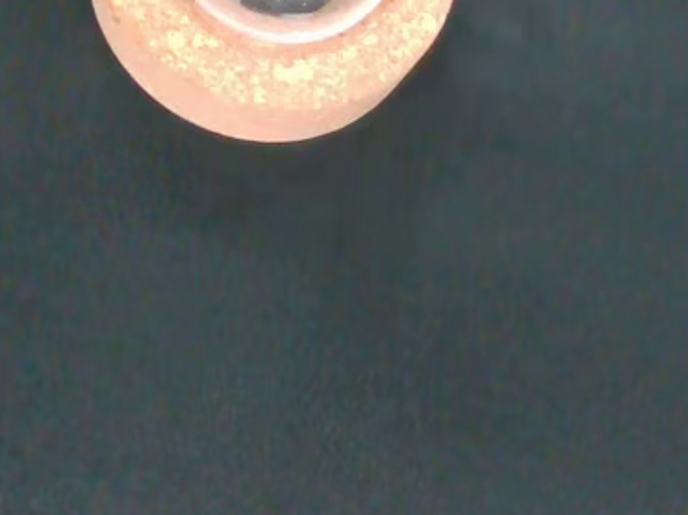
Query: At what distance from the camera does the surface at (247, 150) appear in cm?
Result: 25.8 cm
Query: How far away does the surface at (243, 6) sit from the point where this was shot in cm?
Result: 23.2 cm
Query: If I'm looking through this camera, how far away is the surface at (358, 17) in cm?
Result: 23.7 cm
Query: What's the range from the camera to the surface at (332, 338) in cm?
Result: 25.7 cm
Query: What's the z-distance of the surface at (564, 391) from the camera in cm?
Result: 26.7 cm
